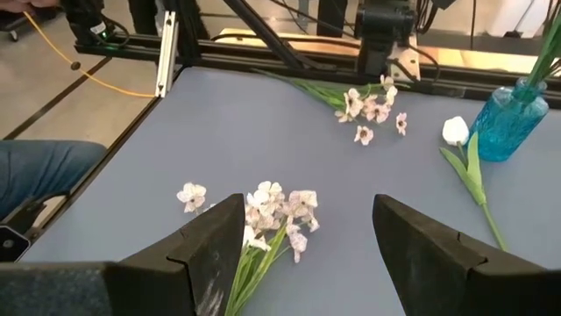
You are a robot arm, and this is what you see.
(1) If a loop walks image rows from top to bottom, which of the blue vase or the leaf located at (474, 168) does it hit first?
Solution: The blue vase.
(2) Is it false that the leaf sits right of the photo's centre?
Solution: No.
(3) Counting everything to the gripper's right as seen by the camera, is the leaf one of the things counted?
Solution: Yes.
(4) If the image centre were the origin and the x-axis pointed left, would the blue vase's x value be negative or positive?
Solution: Negative.
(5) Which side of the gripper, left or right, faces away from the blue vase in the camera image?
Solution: Left.
